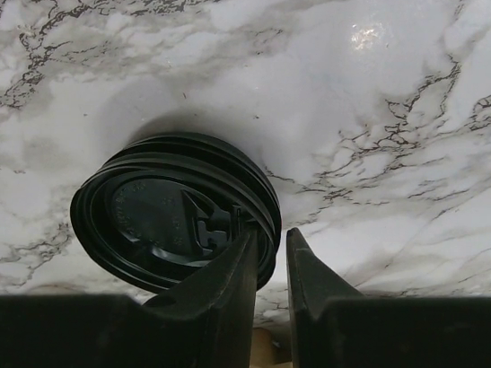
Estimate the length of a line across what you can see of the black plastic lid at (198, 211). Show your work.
Real size ≈ 9.0 cm
Endpoints: (71, 216), (278, 208)
Size in pixels = sqrt((278 - 71)^2 + (216 - 208)^2) = 207 px
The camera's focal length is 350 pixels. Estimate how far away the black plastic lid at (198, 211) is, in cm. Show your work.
Distance from the camera = focal length * real size / size in pixels = 350 * 9.0 / 207 = 15.2 cm
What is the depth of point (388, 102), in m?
0.149
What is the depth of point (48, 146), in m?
0.177
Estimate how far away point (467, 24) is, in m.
0.127
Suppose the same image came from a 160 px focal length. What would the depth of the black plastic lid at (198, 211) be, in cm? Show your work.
Distance from the camera = focal length * real size / size in pixels = 160 * 9.0 / 207 = 7.0 cm
